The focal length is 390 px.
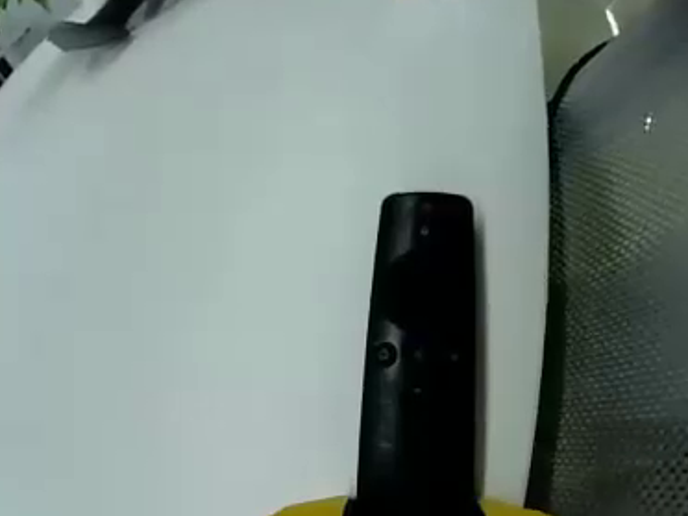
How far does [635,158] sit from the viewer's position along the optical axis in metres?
0.123

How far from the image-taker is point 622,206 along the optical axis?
0.126 meters

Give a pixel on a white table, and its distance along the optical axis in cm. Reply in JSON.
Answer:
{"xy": [178, 293], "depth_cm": 17.1}

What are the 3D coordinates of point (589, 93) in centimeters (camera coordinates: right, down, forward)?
(11.6, -8.7, 15.5)

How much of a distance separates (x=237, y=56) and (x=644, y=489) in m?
0.346

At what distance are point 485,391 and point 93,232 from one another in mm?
233

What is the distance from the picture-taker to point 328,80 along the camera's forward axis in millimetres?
223

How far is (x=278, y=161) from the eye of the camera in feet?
0.641

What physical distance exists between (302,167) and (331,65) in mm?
90

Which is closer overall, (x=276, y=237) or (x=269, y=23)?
(x=276, y=237)

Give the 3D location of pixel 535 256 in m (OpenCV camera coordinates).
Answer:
(0.076, -0.002, 0.143)

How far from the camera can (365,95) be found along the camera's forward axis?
0.687 ft

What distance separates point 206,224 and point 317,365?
93 mm

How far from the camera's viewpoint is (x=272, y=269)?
0.165 m

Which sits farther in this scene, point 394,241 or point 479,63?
point 479,63

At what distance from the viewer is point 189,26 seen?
32.8 centimetres

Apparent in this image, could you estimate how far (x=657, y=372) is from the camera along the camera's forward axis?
0.095 m

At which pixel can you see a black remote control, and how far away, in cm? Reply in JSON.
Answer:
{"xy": [415, 385], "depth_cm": 11.0}

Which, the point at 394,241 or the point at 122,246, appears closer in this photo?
the point at 394,241
